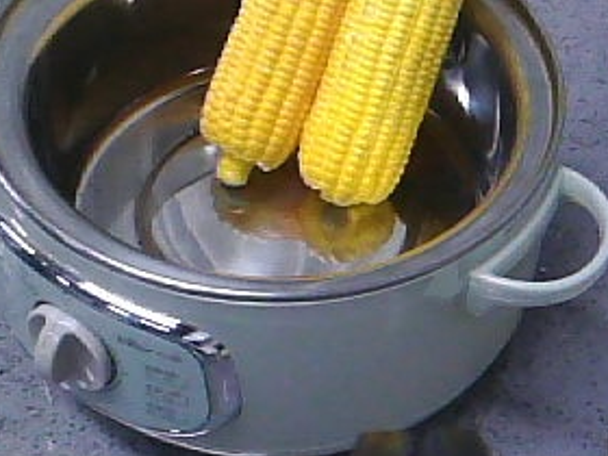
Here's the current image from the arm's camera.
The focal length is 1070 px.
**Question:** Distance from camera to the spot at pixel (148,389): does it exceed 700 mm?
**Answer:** no

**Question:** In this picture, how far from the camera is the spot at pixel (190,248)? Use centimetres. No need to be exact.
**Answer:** Its depth is about 50 cm.

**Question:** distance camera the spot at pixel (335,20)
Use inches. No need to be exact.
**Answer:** Approximately 19 in.

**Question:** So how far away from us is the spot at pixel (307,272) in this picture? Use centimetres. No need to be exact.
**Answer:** 50 cm or so.

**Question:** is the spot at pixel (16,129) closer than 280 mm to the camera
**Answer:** no

